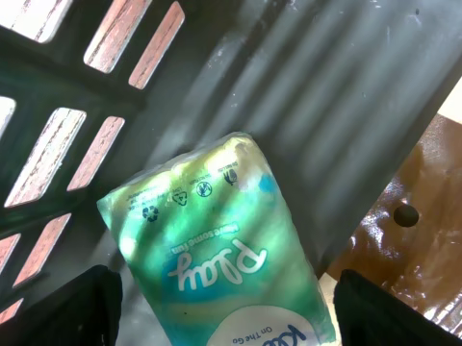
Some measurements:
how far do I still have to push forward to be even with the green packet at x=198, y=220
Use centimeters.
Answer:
Approximately 0.5 centimeters.
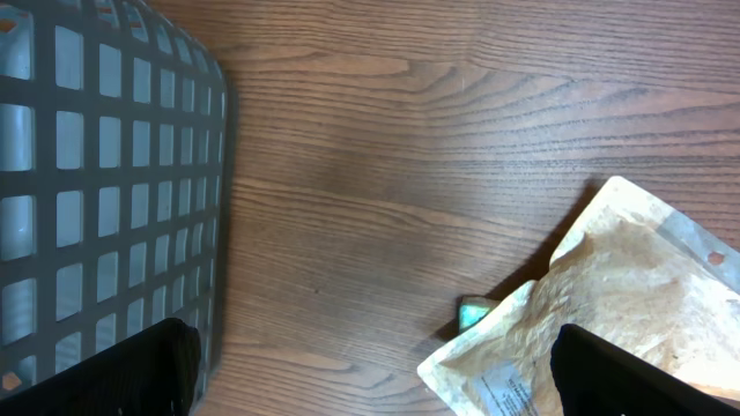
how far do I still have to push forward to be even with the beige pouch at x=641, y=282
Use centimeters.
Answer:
Approximately 12.1 centimeters.
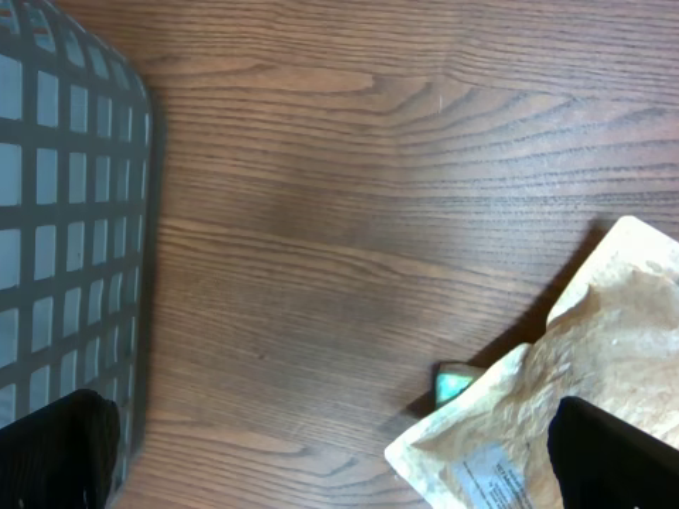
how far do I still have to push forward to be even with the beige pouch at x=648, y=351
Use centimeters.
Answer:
Approximately 12.0 centimeters.
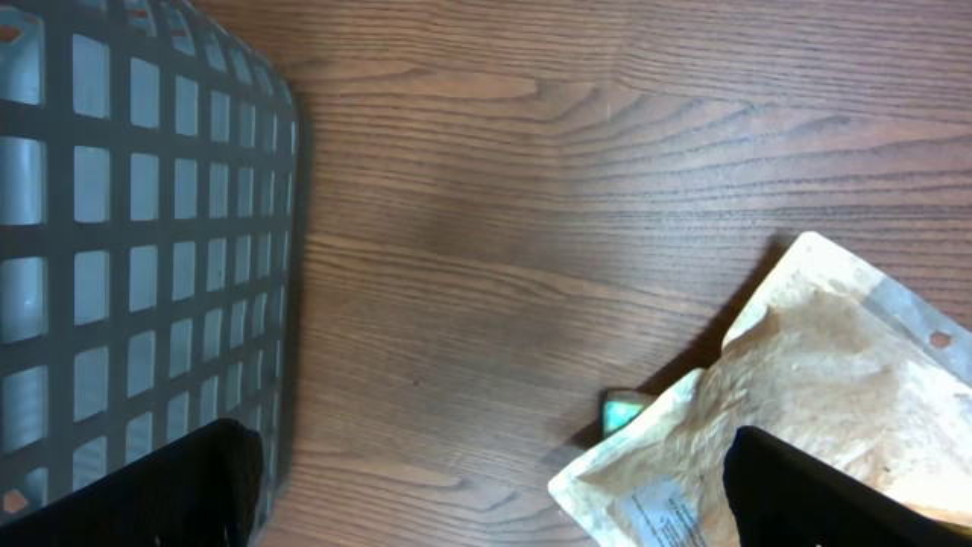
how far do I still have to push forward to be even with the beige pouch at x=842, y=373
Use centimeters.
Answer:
Approximately 12.0 centimeters.
